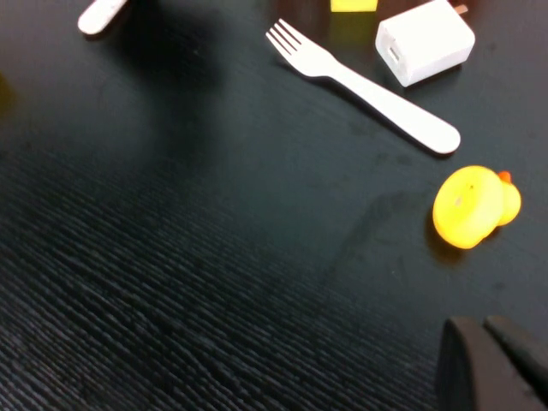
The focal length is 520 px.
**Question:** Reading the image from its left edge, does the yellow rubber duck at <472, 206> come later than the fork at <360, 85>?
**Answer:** yes

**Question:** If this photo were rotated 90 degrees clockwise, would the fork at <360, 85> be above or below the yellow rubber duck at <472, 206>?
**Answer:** above

